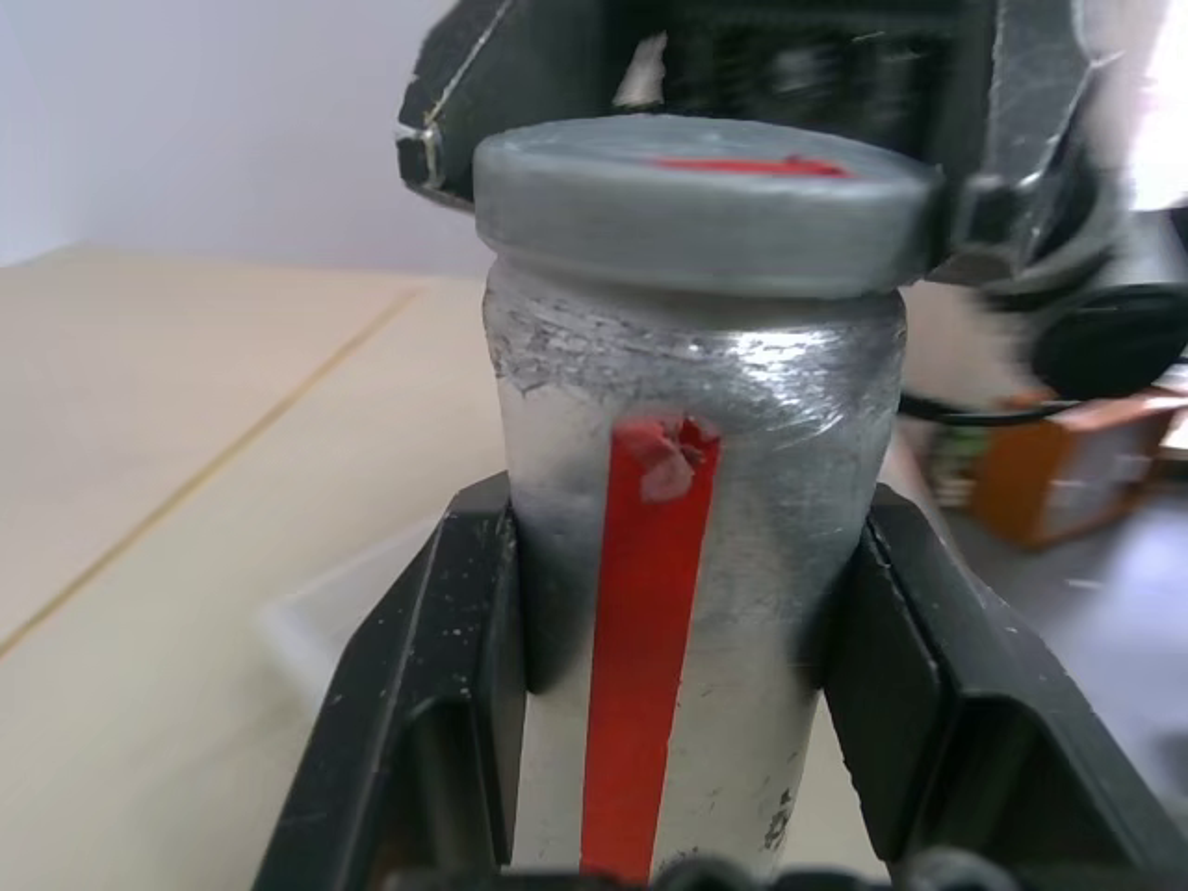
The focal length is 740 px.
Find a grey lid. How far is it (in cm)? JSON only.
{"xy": [748, 208], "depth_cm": 5.6}
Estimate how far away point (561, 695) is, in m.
0.08
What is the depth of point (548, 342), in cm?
6.6
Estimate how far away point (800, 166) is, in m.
0.06
